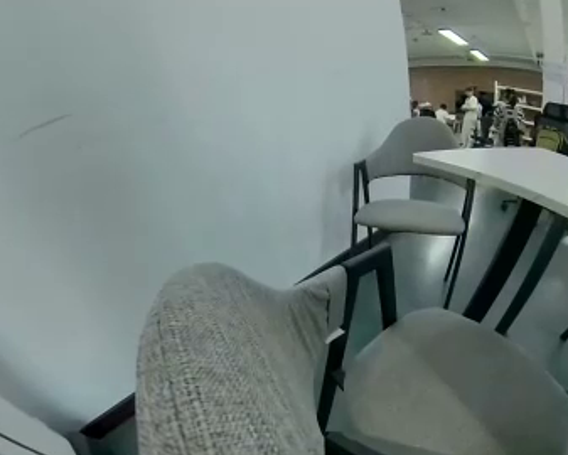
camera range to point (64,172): 22.3 inches
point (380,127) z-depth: 57.9 inches
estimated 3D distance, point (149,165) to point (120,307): 17.8 inches
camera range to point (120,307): 27.6 inches
